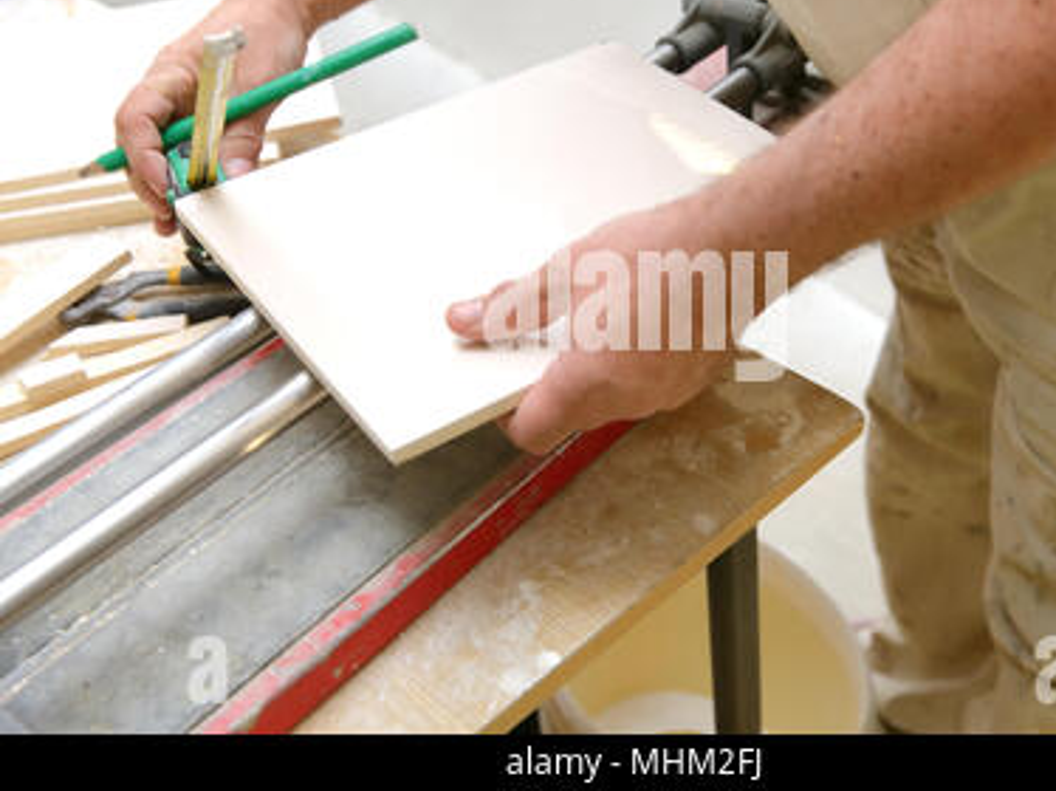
**Question:** Is the green pencil or the white plastic bucket the nearer one? Return JSON.
**Answer:** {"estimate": "green pencil"}

**Question:** Ignore everything else; how wide is the green pencil, in centimetres? Return JSON.
**Answer:** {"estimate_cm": 1}

